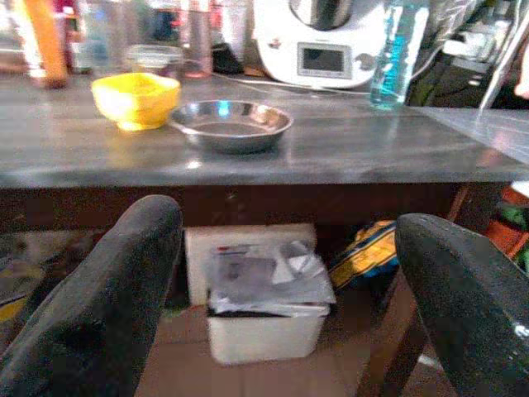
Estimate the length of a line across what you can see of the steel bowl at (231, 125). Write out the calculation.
Real size ~ 14.1 cm
Endpoints: (171, 117), (283, 133)
Size in pixels = sqrt((283 - 171)**2 + (133 - 117)**2) = 113 px
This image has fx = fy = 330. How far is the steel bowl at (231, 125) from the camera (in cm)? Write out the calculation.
Depth = focal length * real size / size in pixels = 330 * 14.1 / 113 = 41.2 cm
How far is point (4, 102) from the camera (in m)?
0.504
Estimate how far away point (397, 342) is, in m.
0.630
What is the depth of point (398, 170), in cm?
38.7
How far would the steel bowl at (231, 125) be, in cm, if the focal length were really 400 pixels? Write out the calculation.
Depth = focal length * real size / size in pixels = 400 * 14.1 / 113 = 49.9 cm
